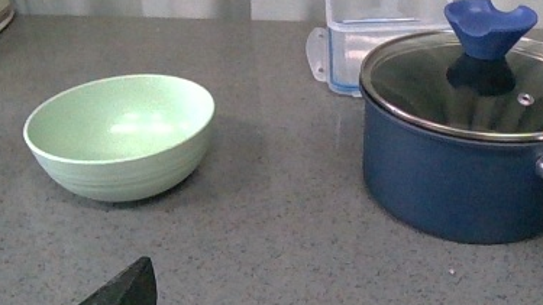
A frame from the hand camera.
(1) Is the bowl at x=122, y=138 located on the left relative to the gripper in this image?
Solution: yep
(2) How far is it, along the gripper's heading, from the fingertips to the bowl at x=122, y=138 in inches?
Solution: 13.6 in
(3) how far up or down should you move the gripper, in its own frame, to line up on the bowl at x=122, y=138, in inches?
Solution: 6.6 in down
